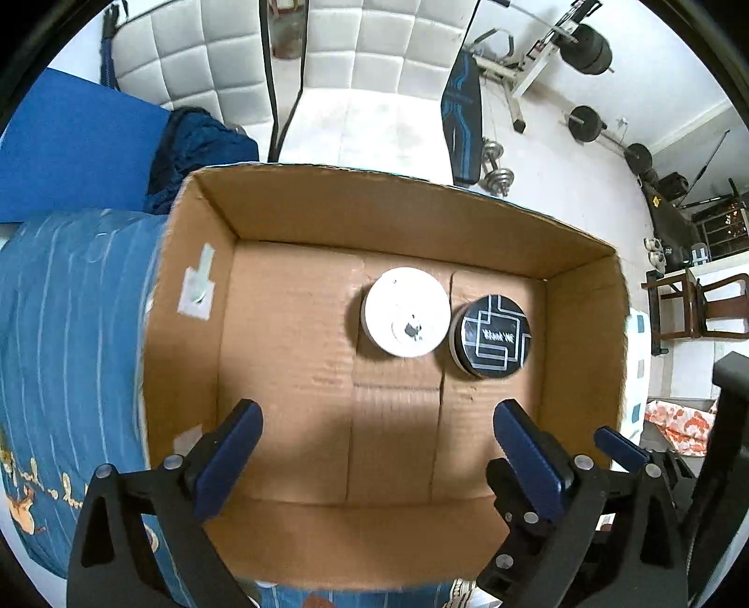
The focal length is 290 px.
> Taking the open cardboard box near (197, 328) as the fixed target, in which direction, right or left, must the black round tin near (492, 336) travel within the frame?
left
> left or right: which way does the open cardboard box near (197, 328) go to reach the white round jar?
right
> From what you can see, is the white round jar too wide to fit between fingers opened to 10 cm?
nope
